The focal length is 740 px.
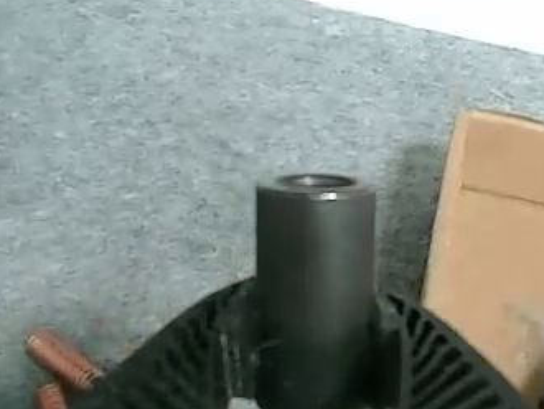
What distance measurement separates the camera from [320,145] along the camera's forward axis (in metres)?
0.348

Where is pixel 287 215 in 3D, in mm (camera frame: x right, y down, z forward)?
(2, 2, 114)

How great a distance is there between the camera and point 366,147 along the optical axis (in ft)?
1.147

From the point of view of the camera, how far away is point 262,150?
0.342 m

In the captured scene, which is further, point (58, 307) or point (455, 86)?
point (455, 86)

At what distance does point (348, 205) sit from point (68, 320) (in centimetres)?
17.4

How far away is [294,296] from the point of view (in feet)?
0.377

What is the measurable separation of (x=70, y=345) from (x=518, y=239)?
0.585ft

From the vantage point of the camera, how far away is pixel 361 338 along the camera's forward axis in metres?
0.118

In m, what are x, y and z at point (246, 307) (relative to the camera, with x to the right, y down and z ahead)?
(-0.004, 0.016, 0.118)

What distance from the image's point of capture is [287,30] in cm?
43.2

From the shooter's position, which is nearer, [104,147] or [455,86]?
[104,147]

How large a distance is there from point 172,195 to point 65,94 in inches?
3.50

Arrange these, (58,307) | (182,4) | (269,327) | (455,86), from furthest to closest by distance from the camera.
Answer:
(182,4) → (455,86) → (58,307) → (269,327)

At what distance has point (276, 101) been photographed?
373 millimetres

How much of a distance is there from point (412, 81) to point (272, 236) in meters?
0.303

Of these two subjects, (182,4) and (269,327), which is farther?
(182,4)

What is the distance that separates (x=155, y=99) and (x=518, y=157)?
6.85 inches

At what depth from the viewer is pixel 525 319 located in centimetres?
27.2

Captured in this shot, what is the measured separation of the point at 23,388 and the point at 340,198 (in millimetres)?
166

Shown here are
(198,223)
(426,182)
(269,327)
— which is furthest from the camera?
(426,182)

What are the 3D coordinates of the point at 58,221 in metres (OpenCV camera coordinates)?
(-0.081, 0.006, 0.298)

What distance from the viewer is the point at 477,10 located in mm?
436
